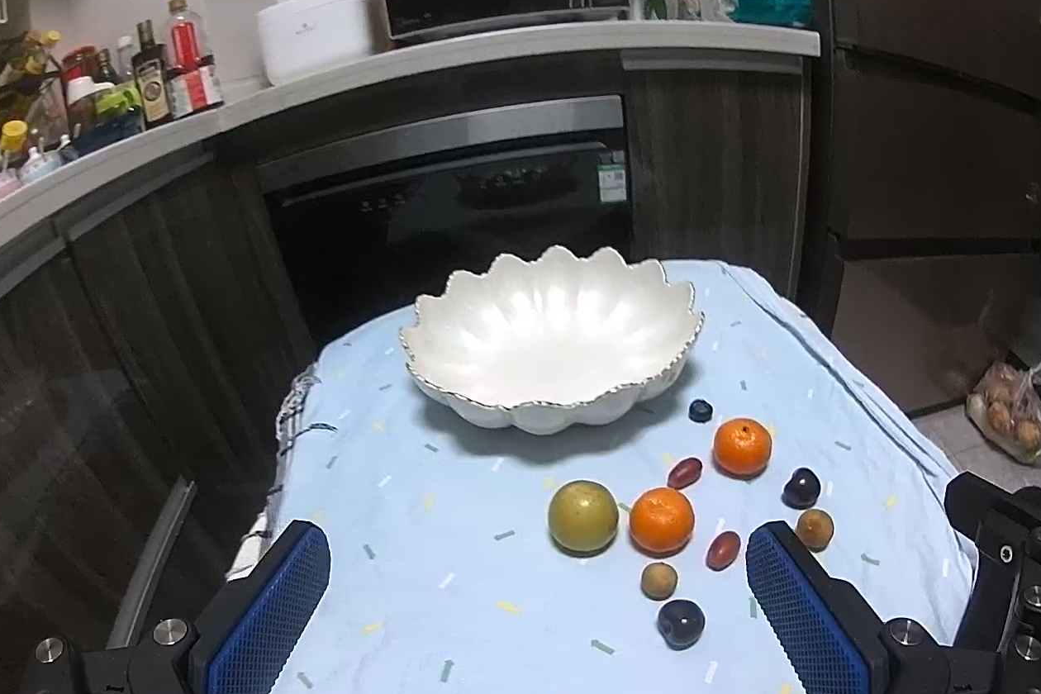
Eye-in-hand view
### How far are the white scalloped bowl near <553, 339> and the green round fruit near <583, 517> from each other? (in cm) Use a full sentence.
Going straight from the white scalloped bowl near <553, 339> to the green round fruit near <583, 517> covers 26.4 centimeters.

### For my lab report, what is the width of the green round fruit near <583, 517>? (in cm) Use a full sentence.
To grasp the green round fruit near <583, 517>, the gripper must open about 4.7 centimeters.

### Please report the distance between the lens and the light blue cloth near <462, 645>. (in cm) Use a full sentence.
The depth of the light blue cloth near <462, 645> is 28.4 centimeters.

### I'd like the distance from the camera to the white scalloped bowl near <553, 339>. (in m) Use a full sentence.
Measured from the camera, the white scalloped bowl near <553, 339> is 0.546 meters away.

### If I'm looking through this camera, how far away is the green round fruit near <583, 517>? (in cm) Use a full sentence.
The green round fruit near <583, 517> has a depth from the camera of 31.8 centimeters.

